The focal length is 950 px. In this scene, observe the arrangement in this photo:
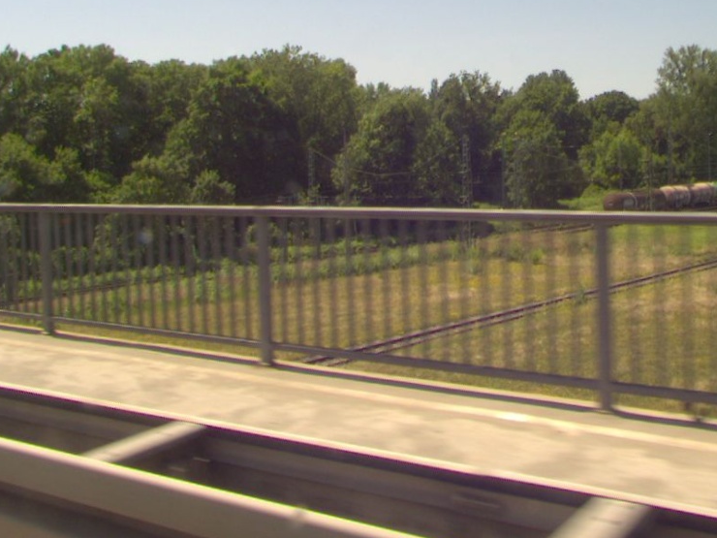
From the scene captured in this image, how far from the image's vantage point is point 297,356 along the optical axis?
4915 cm

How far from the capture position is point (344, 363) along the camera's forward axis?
152ft

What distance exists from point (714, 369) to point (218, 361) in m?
23.4

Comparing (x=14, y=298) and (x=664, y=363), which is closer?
(x=14, y=298)

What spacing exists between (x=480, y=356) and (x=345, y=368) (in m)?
6.34

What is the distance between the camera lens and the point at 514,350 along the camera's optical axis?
1817 inches

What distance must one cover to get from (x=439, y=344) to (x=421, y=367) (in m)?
5.76

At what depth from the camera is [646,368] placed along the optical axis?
137 ft

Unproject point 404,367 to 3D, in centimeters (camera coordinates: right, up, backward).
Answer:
(216, -429, -4395)

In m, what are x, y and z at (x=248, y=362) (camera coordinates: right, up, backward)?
(-5.25, -4.32, -47.85)

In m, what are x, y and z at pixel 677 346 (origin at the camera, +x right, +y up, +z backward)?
(15.81, -3.71, -46.43)

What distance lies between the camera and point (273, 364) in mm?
47849

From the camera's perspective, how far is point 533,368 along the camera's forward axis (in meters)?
42.9

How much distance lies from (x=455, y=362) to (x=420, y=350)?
404cm

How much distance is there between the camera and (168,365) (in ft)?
154

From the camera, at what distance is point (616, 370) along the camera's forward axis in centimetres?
4158

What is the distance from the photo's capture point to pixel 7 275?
26.4 feet

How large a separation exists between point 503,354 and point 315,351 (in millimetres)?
9983

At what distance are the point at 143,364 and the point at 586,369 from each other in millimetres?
21143
